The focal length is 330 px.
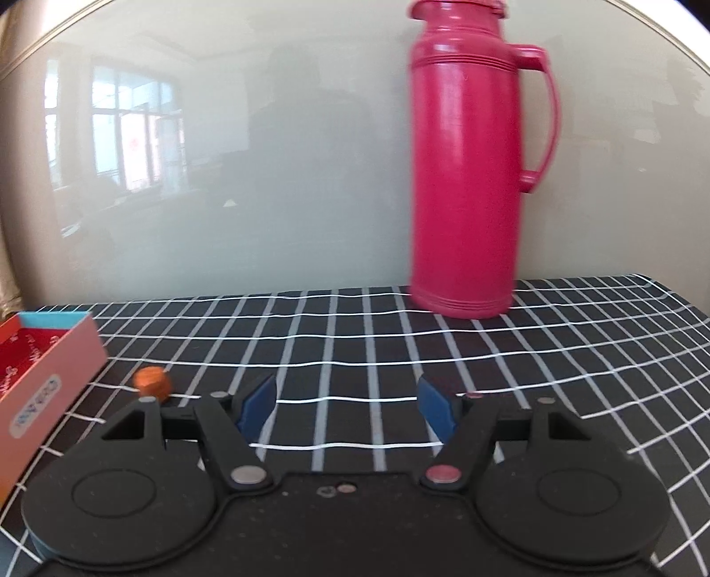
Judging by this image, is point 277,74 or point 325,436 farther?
point 277,74

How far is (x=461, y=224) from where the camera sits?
0.319 m

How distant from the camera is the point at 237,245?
442mm

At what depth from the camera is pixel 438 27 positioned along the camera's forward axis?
25.0 centimetres

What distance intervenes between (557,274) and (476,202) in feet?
0.862

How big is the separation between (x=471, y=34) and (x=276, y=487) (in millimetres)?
379

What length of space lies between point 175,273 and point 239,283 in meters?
0.109

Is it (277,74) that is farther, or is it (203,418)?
(277,74)

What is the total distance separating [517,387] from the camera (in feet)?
0.788

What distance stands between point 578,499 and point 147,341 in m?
0.390

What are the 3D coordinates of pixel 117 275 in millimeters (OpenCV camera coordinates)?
(-387, -43, 457)

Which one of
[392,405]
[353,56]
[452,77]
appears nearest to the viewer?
[392,405]

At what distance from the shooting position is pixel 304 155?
39.5cm

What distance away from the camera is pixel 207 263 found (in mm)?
451

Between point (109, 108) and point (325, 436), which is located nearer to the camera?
point (325, 436)

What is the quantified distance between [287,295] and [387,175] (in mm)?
201

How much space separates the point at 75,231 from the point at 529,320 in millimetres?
699

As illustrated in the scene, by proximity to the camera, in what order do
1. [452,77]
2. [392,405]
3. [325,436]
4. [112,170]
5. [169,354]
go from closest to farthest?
[325,436] < [392,405] < [452,77] < [169,354] < [112,170]

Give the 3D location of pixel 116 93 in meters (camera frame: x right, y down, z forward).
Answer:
(-0.356, -0.319, 0.336)

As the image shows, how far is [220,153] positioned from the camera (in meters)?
0.390

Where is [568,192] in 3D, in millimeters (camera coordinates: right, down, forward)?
(336, -166, 404)

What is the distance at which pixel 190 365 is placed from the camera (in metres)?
0.286

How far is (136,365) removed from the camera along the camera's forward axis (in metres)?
0.282
